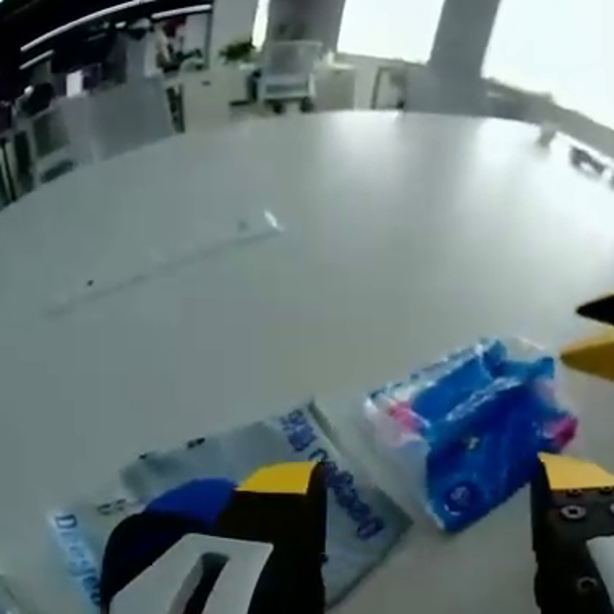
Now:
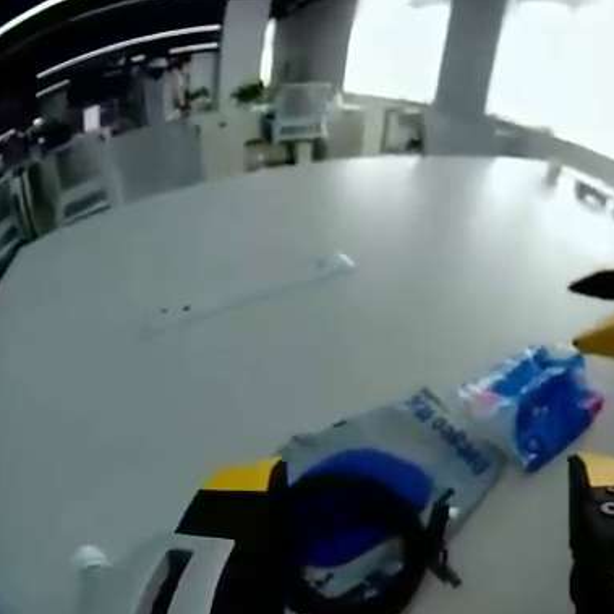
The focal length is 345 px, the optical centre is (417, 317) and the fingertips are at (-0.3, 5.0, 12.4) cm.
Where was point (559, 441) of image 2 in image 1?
[505, 485]
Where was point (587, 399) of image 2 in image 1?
[554, 422]
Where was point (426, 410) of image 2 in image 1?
[306, 435]
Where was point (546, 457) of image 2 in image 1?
[478, 513]
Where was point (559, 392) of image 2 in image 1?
[514, 412]
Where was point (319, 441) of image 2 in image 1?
[167, 464]
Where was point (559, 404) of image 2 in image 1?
[512, 429]
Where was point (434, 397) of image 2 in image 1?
[320, 416]
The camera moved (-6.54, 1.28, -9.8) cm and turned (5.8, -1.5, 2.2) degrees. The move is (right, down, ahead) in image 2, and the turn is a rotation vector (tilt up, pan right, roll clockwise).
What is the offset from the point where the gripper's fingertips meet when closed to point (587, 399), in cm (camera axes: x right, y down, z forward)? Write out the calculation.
Match in image 1: (554, 422)
Lens distortion: large, but it has little effect on this depth
Without the rotation = (554, 422) rotated by (-5.8, 1.5, -2.2) degrees = (575, 457)
Shift in y = 457 - 399 = 58 px
Pixels from centre = 457 - 317 = 140 px
Depth = (focal length * move down - pixels from centre * move ahead) / shift = (345 * 1.28 - 140 * (-9.8)) / 58 = (441.6 - (-1372)) / 58 = 1813.6 / 58 = 31.3 cm
Right of the camera ≈ 17.3 cm
Down from the camera ≈ 8.3 cm
From the fingertips = (right, down, depth) - fingertips = (17.3, 8.3, 31.3) - (-0.3, 5.0, 12.4) = (17.6, 3.3, 18.9) cm
Between the fingers? no
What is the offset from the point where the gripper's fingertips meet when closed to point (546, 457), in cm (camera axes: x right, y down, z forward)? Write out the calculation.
Match in image 1: (478, 513)
Lens distortion: large, but it has little effect on this depth
Without the rotation = (478, 513) rotated by (-5.8, 1.5, -2.2) degrees = (500, 561)
Shift in y = 561 - 457 = 104 px
Pixels from centre = 561 - 317 = 244 px
Depth = (focal length * move down - pixels from centre * move ahead) / shift = (345 * 1.28 - 244 * (-9.8)) / 104 = (441.6 - (-2391.2)) / 104 = 2832.8 / 104 = 27.2 cm
Right of the camera ≈ 11.4 cm
Down from the camera ≈ 12.4 cm
From the fingertips = (right, down, depth) - fingertips = (11.4, 12.4, 27.2) - (-0.3, 5.0, 12.4) = (11.7, 7.4, 14.8) cm
Between the fingers? no
